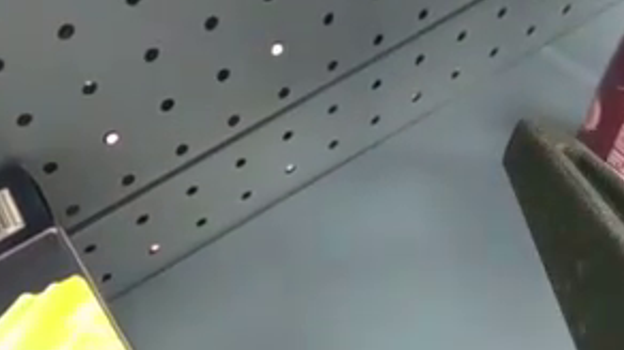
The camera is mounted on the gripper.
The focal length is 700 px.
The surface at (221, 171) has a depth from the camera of 11.7 inches.
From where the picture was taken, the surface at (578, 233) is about 4.3 inches away.
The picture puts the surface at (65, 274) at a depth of 8.5 inches.
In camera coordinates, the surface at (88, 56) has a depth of 8.6 inches.
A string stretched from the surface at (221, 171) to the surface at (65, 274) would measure 3.8 inches.
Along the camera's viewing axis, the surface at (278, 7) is 10.2 inches out.
